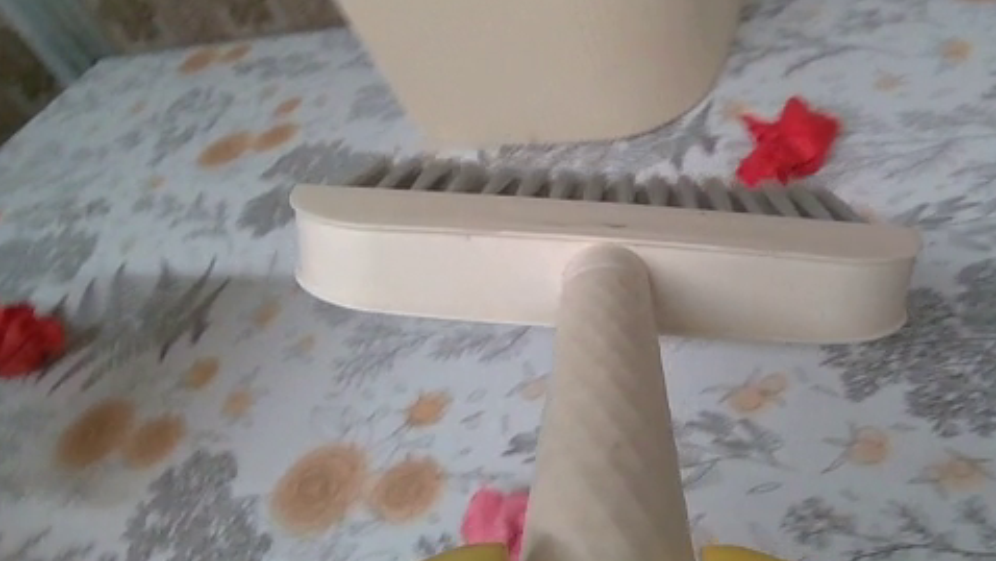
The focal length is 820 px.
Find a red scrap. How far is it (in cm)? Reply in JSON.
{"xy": [17, 338], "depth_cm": 43.8}
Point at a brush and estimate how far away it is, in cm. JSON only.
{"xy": [624, 263], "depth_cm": 17.8}
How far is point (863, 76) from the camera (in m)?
0.43
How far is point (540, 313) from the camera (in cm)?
19.3
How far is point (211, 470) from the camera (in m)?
0.36
